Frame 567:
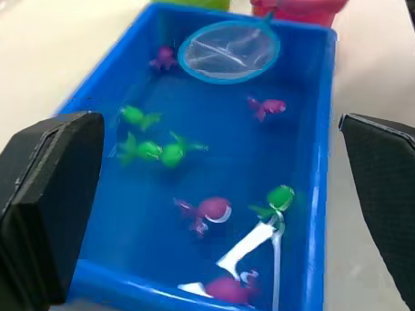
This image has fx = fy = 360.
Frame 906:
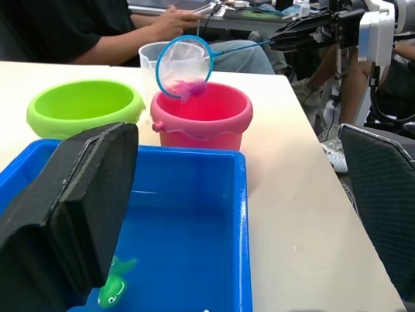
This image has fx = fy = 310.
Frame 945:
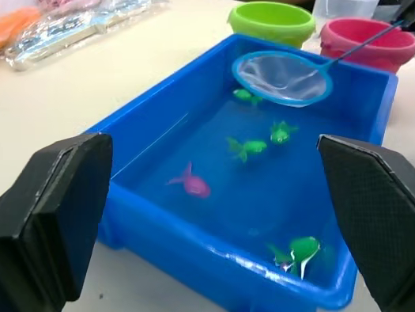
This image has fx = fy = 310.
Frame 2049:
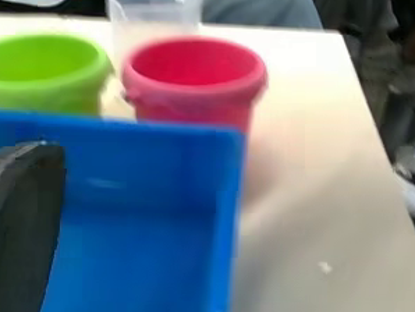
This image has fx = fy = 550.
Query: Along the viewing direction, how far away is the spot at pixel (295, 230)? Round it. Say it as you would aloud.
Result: Forty centimetres.
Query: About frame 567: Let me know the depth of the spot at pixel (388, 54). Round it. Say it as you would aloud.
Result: Forty-three centimetres.
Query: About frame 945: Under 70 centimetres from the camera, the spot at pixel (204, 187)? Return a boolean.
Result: True
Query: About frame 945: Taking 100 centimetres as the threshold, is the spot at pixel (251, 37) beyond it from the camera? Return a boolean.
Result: False
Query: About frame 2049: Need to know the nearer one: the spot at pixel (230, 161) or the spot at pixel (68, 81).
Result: The spot at pixel (230, 161).
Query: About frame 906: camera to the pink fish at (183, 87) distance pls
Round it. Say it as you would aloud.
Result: Thirty-six centimetres.
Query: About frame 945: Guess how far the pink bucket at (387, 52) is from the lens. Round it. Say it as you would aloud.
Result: Thirty-seven centimetres.
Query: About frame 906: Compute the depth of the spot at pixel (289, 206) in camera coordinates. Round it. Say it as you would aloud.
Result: Thirty-four centimetres.
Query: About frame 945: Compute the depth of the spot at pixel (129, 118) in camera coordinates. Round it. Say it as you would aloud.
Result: Twenty-six centimetres.
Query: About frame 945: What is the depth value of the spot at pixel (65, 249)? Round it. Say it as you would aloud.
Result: Six centimetres.
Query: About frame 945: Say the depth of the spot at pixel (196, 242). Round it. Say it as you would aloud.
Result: Seventeen centimetres.
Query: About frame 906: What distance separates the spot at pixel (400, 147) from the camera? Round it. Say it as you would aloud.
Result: Seven centimetres.
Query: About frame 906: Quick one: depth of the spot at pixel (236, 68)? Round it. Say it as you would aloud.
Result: Ninety-four centimetres.
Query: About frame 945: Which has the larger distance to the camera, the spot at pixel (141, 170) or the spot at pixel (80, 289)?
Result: The spot at pixel (141, 170).
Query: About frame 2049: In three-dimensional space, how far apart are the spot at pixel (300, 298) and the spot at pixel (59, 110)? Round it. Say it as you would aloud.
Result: Twenty-one centimetres.
